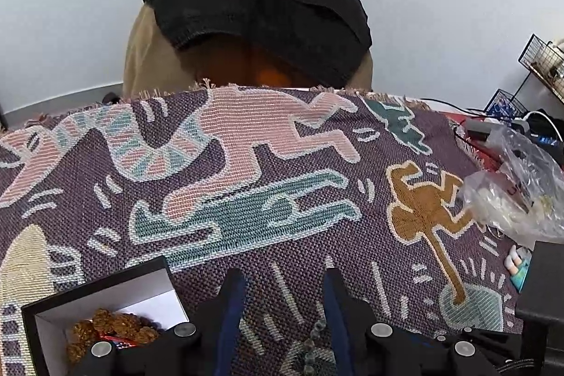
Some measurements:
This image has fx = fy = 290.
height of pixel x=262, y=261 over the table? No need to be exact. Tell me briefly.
Its height is 0 cm.
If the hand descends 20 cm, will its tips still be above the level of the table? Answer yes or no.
No.
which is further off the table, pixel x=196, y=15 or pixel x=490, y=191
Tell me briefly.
It's pixel x=196, y=15.
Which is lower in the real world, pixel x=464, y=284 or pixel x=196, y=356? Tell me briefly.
Pixel x=464, y=284 is lower.
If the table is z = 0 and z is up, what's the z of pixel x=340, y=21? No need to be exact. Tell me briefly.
It's 7 cm up.
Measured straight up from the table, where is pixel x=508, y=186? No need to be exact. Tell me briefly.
It's 4 cm up.
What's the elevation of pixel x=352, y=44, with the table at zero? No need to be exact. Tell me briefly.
Its height is 3 cm.
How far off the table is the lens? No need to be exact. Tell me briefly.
The camera is at 21 cm.
